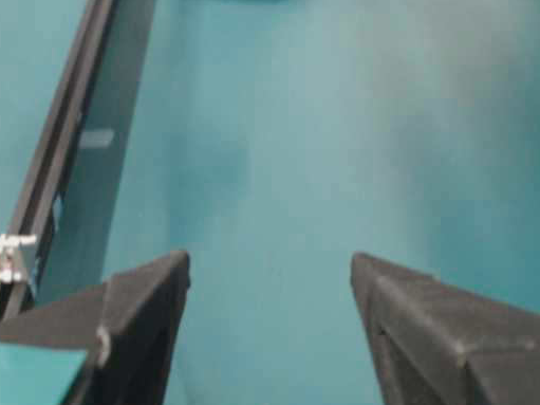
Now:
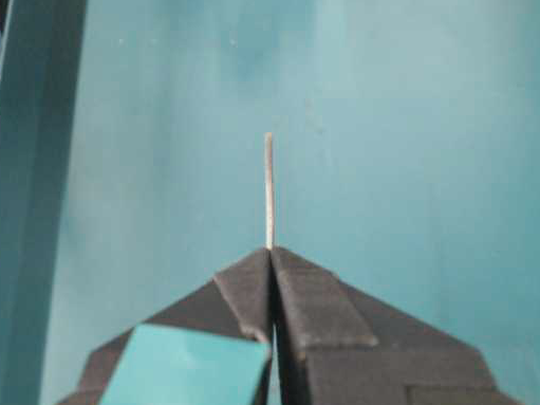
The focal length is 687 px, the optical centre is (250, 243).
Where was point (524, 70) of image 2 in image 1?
[424, 238]
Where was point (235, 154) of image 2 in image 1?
[220, 286]
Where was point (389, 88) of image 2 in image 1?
[330, 247]
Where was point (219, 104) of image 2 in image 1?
[209, 254]
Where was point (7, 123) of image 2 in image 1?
[57, 263]
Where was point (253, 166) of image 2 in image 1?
[233, 294]
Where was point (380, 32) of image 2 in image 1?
[323, 213]
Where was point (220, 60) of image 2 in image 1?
[210, 228]
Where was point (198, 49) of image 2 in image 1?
[195, 221]
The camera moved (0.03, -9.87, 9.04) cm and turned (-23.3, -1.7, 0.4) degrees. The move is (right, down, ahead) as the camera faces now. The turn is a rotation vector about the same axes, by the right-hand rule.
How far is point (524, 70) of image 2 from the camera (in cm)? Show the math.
In image 1: (424, 238)
Lens distortion: small
With the camera's turn undone = (424, 238) rotated by (23.3, 1.7, -0.4) degrees = (462, -62)
Parallax in y = -62 − 70 = -132 px
Pixels from centre = -62 − 243 = -305 px
Depth = (focal length × move down − pixels from centre × move ahead) ÷ parallax = (687 × (-9.87) − (-305) × 9.04) ÷ (-132) = (-6780.69 − (-2757.2)) ÷ (-132) = -4023.49 ÷ (-132) = 30.5 cm
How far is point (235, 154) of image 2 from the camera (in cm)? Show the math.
In image 1: (220, 286)
Lens distortion: small
With the camera's turn undone = (220, 286) rotated by (23.3, 1.7, -0.4) degrees = (239, -3)
Parallax in y = -3 − 154 = -157 px
Pixels from centre = -3 − 243 = -246 px
Depth = (focal length × move down − pixels from centre × move ahead) ÷ parallax = (687 × (-9.87) − (-246) × 9.04) ÷ (-157) = (-6780.69 − (-2223.84)) ÷ (-157) = -4556.85 ÷ (-157) = 29.0 cm
